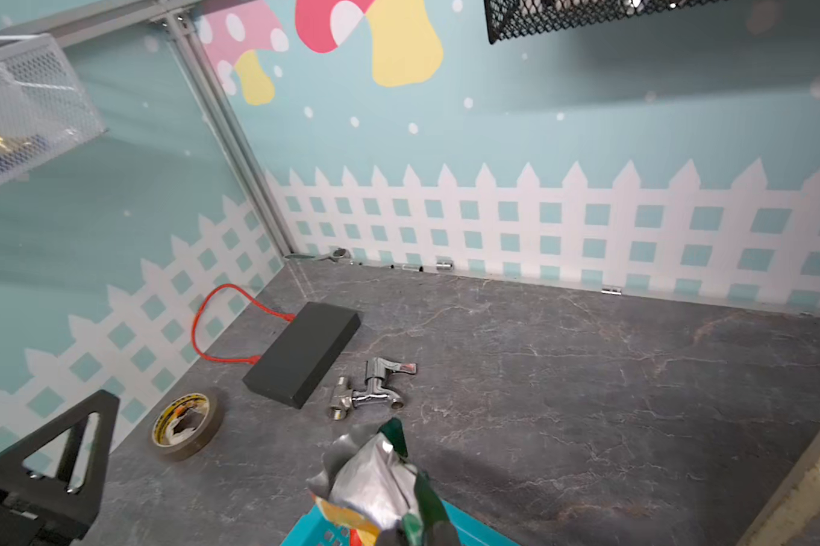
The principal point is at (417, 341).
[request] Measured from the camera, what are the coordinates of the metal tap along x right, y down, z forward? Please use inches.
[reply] -3.3, 3.1, 20.1
